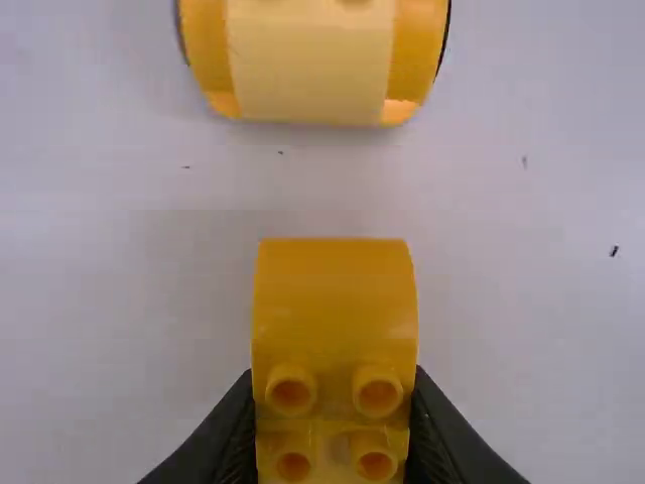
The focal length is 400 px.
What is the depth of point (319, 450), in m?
0.081
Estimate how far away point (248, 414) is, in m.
0.073
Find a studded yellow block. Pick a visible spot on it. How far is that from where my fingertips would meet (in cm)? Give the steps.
Where the fingertips would meet: pixel (333, 388), depth ≈ 9.5 cm
Studded yellow block: pixel (335, 343), depth ≈ 7.8 cm
Forward = object depth - fingertip depth = 7.8 - 9.5 = -1.7 cm
Right of the fingertips ≈ 0.0 cm
Down from the fingertips ≈ -1.5 cm
Distance = √(forward² + right² + down²) = √((-1.7)² + 0.0² + (-1.5)²) = 2.3 cm
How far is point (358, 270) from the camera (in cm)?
8.5
